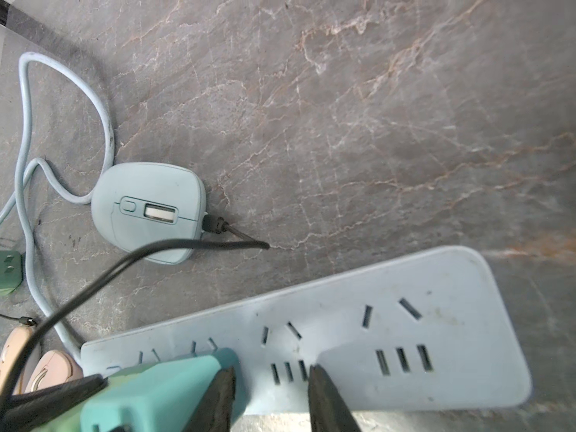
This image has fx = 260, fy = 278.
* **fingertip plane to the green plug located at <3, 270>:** 18.8 centimetres
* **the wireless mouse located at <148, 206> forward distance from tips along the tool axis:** 8.2 centimetres
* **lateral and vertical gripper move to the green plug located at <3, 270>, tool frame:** 31.4 centimetres to the left and 8.6 centimetres down
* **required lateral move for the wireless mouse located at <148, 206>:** Left
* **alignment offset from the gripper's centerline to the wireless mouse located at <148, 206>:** 7.5 centimetres to the left and 3.1 centimetres up
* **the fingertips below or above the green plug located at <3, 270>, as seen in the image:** Below
